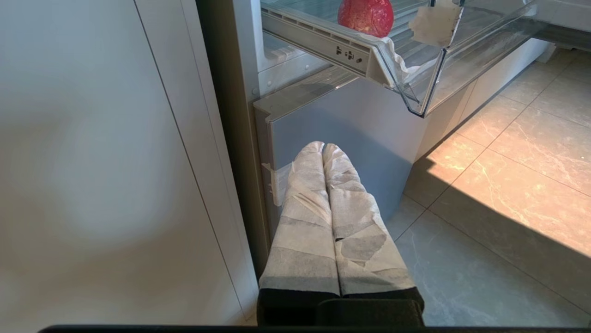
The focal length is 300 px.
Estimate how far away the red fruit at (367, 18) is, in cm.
41.1
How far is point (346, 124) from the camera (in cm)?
56.3
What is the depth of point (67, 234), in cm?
36.5
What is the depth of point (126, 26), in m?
0.294
